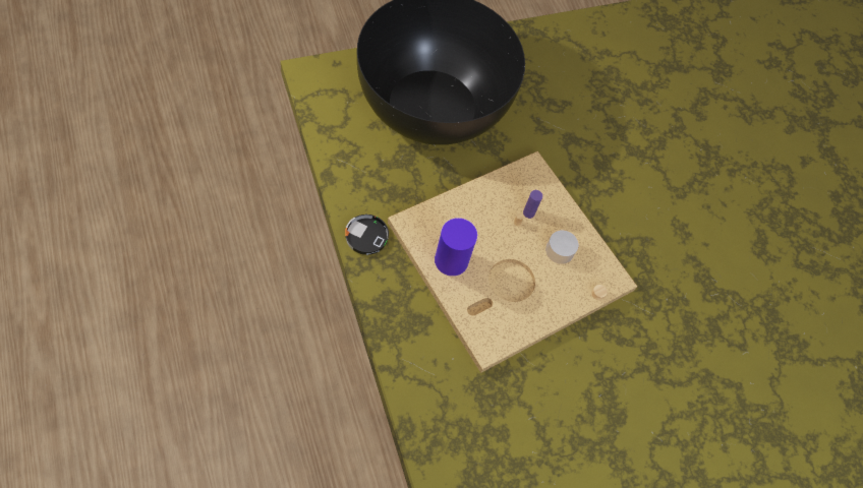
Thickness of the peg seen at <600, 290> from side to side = 1.6 centimetres
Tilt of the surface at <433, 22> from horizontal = 70 degrees
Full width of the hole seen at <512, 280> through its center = 5.4 centimetres
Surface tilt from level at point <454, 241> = 1 degree
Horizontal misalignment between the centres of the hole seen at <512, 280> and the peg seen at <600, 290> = 10.1 centimetres
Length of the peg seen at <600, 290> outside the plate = 0.9 centimetres
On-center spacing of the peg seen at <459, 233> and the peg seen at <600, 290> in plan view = 17.3 centimetres
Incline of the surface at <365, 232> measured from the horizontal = 0 degrees
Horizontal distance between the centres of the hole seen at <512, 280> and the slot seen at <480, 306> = 5.2 centimetres
